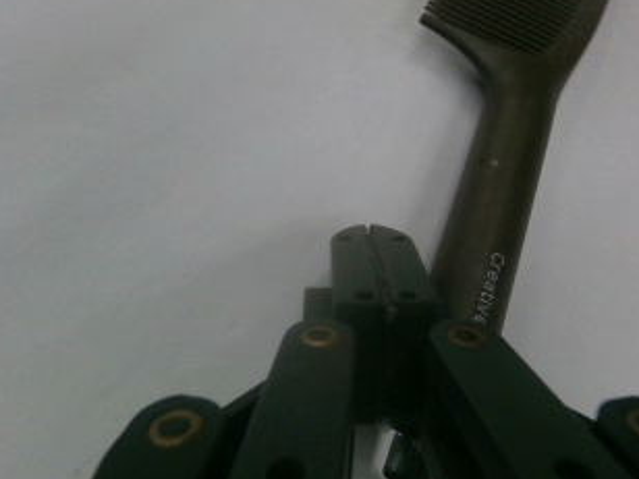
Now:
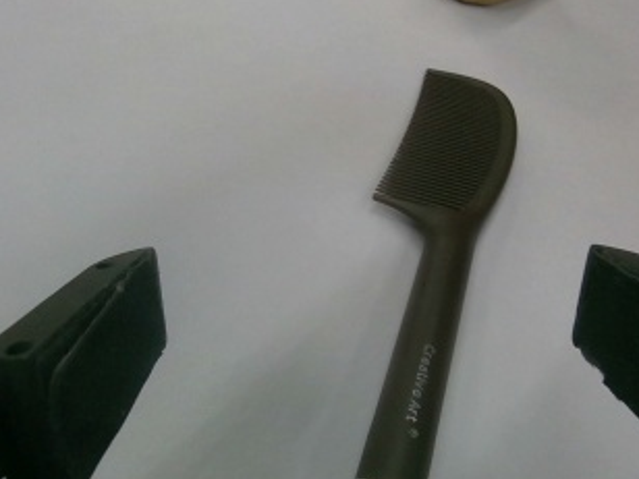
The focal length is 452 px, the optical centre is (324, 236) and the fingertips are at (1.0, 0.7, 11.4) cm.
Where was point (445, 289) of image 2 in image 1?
[515, 169]
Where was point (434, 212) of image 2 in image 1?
[503, 55]
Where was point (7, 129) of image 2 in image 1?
out of view
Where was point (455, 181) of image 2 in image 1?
[533, 13]
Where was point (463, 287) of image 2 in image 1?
[535, 166]
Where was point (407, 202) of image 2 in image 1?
[468, 34]
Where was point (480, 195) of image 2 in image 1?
[566, 39]
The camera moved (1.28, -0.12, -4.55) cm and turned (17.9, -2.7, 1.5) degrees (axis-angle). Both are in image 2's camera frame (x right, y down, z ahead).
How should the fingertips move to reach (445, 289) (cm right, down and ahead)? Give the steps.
Same point in image 1: (515, 169)
Lens distortion: small
With the camera's turn undone = (515, 169) rotated by (-17.9, 2.7, -1.5) degrees = (541, 306)
Disparity in x = 541 − 445 = 96 px
Pixels from centre = 541 − 324 = 217 px
Depth = (focal length × move right − pixels from centre × move ahead) / disparity = (452 × 1.28 − 217 × (-4.55)) / 96 = (578.56 − (-987.35)) / 96 = 1565.91 / 96 = 16.3 cm
Right of the camera = (x − centre x) × depth / focal length = (445 − 324) × 16.3 / 452 = 4.4 cm
Down from the camera = (y − centre y) × depth / focal length = (289 − 236) × 16.3 / 452 = 1.9 cm
From the fingertips = (right, down, depth) − fingertips = (4.4, 1.9, 16.3) − (1.0, 0.7, 11.4) = (3.4, 1.2, 4.9) cm
If I closed now, would that point be between the fingertips? no
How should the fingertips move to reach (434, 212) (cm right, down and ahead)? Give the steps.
Same point in image 1: (503, 55)
Lens distortion: small
With the camera's turn undone = (503, 55) rotated by (-17.9, 2.7, -1.5) degrees = (511, 199)
Disparity in x = 511 − 434 = 77 px
Pixels from centre = 511 − 324 = 187 px
Depth = (focal length × move right − pixels from centre × move ahead) / disparity = (452 × 1.28 − 187 × (-4.55)) / 77 = (578.56 − (-850.85)) / 77 = 1429.41 / 77 = 18.6 cm
Right of the camera = (x − centre x) × depth / focal length = (434 − 324) × 18.6 / 452 = 4.5 cm
Down from the camera = (y − centre y) × depth / focal length = (212 − 236) × 18.6 / 452 = -1.0 cm
From the fingertips = (right, down, depth) − fingertips = (4.5, -1.0, 18.6) − (1.0, 0.7, 11.4) = (3.5, -1.7, 7.2) cm
If I closed now, would that point be between the fingertips? no
